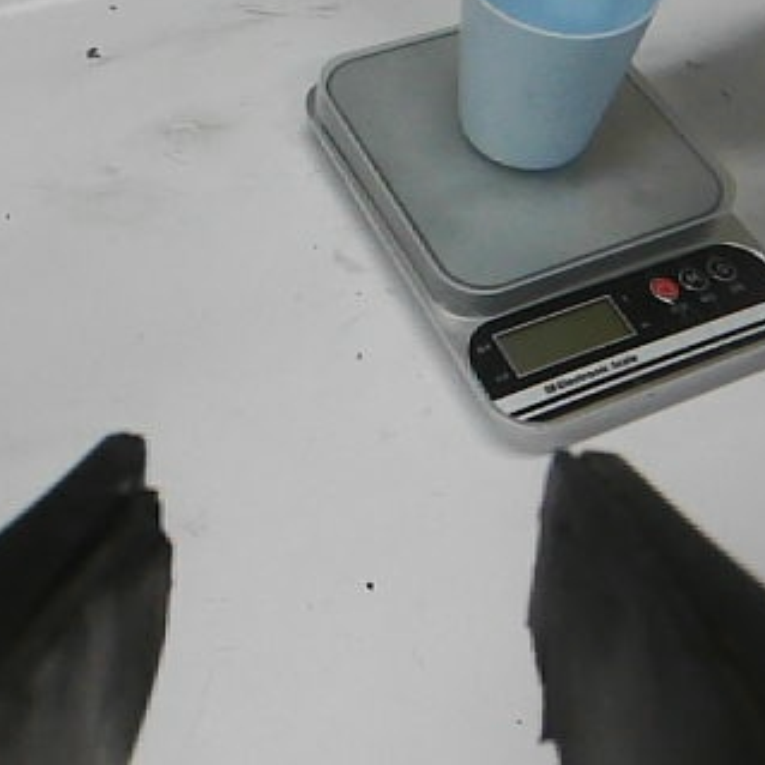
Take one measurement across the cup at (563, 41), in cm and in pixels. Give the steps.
Real span ≈ 6.4 cm
Opposite edges: (461, 34), (634, 47)
Span in the image = √((634 − 461)² + (47 − 34)²) = 173 px
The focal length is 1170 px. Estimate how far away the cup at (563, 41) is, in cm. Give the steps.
Distance = focal length × real span / span in the image = 1170 × 6.4 / 173 = 43.3 cm
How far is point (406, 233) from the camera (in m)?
0.467
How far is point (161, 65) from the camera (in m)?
0.569
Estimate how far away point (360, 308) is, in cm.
48.3
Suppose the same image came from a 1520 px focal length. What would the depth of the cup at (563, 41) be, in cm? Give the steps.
Distance = focal length × real span / span in the image = 1520 × 6.4 / 173 = 56.2 cm
